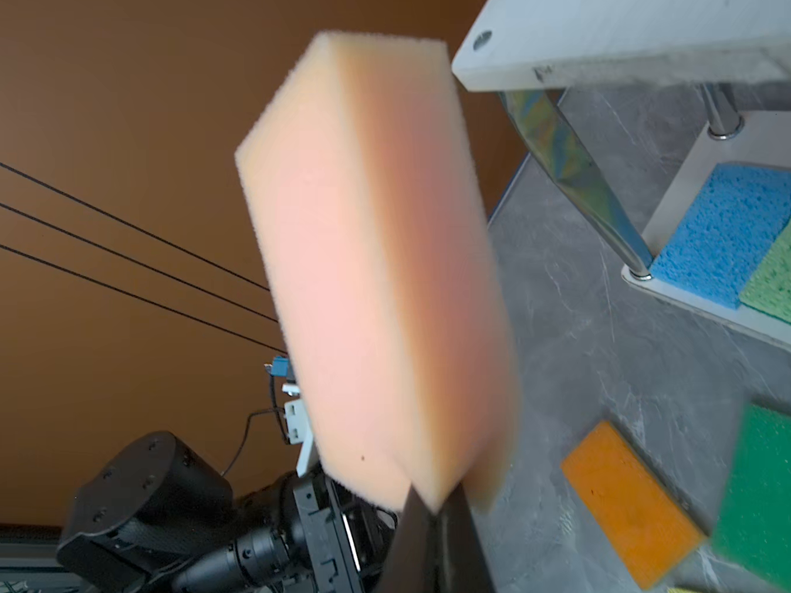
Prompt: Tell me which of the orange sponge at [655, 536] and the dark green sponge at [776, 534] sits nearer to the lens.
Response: the dark green sponge

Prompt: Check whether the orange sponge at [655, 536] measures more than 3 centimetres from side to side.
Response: yes

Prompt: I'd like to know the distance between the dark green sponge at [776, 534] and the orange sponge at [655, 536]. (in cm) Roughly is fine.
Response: 9 centimetres

